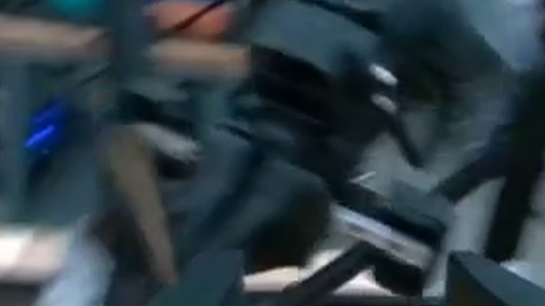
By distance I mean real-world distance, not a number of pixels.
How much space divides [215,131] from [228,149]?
0.047 ft

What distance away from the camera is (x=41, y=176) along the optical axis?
2.435 metres

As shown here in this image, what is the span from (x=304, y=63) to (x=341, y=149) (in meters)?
0.047

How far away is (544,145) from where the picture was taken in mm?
579

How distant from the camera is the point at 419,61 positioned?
31.9 centimetres

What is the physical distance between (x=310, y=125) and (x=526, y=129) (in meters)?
0.347

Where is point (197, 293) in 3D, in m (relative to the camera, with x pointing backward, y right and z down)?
(-0.087, -0.010, 0.019)

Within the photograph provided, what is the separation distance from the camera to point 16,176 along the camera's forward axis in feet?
6.931

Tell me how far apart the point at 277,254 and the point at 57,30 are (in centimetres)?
169.2

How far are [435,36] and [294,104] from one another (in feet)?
0.259

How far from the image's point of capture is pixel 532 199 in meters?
0.600

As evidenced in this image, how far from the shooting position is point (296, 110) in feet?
0.999

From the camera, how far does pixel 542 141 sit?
57.8cm

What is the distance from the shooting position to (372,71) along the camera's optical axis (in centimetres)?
32.0

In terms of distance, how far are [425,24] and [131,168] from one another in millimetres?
174

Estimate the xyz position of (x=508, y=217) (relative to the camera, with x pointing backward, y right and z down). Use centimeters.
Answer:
(-60.9, 23.2, 6.3)

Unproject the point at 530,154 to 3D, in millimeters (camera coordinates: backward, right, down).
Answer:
(-583, 242, 2)

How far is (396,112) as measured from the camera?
0.327 metres
